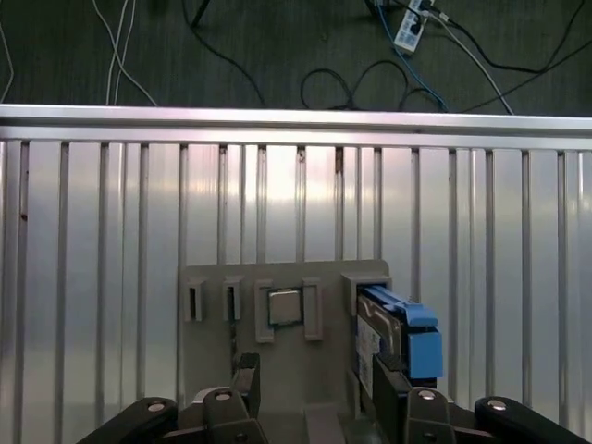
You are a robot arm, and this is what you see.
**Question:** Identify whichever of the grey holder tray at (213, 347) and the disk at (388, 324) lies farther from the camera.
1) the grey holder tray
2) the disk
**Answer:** 1)

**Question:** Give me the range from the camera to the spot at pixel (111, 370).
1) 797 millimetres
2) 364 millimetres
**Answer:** 2)

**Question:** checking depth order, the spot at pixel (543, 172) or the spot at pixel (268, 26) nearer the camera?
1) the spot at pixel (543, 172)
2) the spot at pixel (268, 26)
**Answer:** 1)

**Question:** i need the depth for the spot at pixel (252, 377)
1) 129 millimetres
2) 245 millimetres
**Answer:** 1)

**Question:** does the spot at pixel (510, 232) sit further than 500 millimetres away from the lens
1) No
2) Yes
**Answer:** 1)

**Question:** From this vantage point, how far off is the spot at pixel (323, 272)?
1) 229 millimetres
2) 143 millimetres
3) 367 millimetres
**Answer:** 3)

